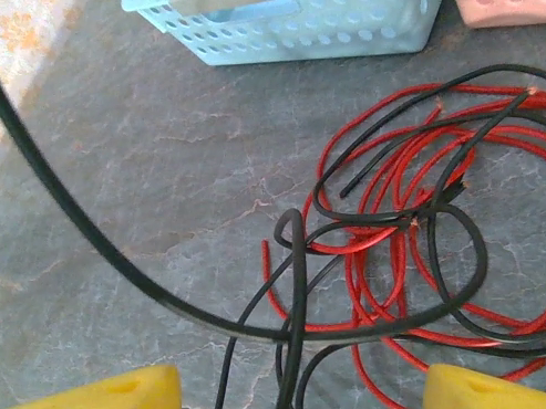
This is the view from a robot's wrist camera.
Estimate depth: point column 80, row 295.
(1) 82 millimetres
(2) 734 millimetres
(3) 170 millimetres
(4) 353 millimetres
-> 4
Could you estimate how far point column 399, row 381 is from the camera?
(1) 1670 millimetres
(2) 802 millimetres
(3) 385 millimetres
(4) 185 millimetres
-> 4
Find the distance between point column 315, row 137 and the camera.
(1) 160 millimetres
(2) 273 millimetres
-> 2
